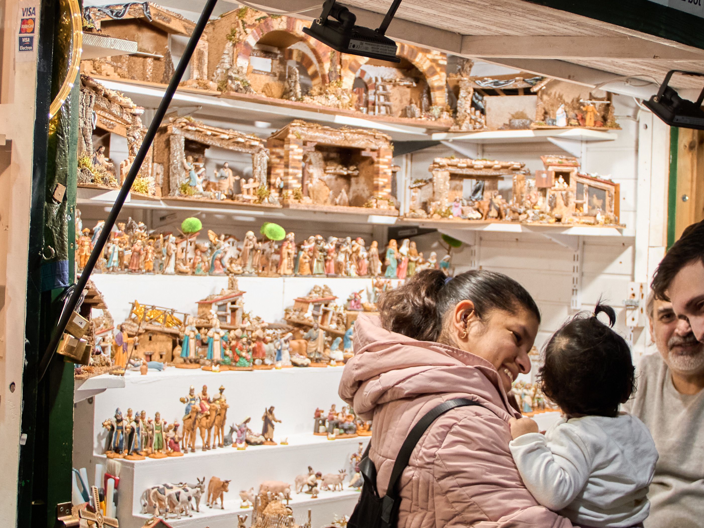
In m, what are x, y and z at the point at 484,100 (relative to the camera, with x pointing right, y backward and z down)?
(0.75, -5.32, -0.93)

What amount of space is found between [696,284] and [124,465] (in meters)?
2.36

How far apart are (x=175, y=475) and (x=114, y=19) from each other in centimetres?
187

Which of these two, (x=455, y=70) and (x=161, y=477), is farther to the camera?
(x=455, y=70)

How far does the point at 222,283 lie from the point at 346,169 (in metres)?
1.03

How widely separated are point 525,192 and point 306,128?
1.33 meters

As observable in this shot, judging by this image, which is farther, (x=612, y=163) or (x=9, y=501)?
(x=612, y=163)

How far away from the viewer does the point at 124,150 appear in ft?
11.8

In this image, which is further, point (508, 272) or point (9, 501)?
point (508, 272)

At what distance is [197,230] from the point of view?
4.38m

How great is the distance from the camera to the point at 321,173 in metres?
4.83

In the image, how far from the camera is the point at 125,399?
3774mm

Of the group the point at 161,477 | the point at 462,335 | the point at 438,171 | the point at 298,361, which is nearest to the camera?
the point at 462,335

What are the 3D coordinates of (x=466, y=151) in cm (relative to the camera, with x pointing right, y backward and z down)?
(67, -547, -66)

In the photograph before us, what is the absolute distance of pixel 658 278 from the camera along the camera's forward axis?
82.2 inches

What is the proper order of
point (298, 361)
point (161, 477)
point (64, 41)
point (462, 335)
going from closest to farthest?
point (462, 335) → point (64, 41) → point (161, 477) → point (298, 361)

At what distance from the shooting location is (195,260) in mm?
4259

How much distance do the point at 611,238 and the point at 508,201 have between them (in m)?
0.60

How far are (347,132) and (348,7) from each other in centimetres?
202

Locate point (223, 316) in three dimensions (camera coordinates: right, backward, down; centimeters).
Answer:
(-59, -433, 24)

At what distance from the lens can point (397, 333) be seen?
2.19 meters

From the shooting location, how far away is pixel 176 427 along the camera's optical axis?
3800 millimetres

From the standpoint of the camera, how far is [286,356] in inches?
171
